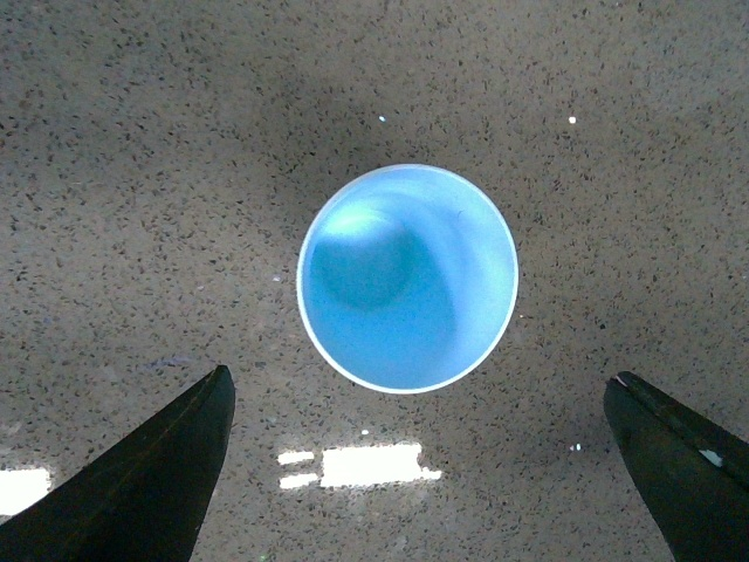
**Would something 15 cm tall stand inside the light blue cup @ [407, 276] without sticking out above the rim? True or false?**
false

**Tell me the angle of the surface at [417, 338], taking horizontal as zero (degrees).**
81

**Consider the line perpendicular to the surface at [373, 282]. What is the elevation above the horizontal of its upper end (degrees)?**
88

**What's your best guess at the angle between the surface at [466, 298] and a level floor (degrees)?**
84

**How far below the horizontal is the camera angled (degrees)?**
78

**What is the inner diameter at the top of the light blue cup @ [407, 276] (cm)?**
7

